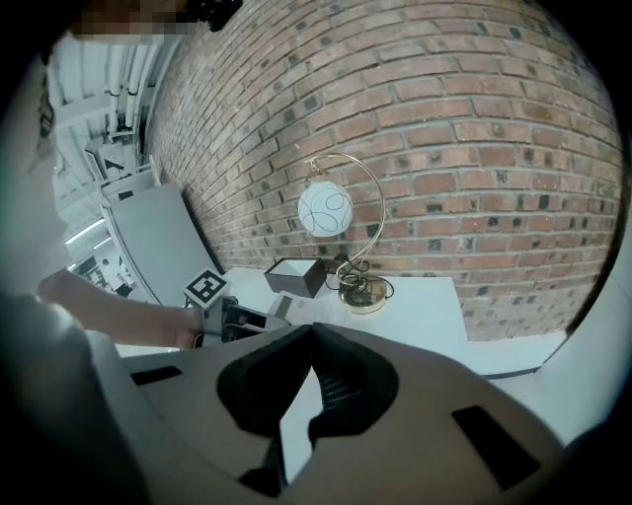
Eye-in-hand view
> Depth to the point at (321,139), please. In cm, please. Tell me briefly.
The range from the camera to the point at (321,139) is 36.7 centimeters.
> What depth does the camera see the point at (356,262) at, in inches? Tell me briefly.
The point at (356,262) appears at a camera distance of 20.1 inches.
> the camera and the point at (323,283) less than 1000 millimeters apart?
Yes.
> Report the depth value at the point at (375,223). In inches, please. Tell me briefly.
The point at (375,223) sits 16.5 inches from the camera.
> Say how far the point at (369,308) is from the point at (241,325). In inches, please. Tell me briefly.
Taking depth into account, the point at (369,308) and the point at (241,325) are 12.2 inches apart.
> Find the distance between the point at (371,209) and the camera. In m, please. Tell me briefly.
Relative to the camera, the point at (371,209) sits at a depth of 0.405 meters.
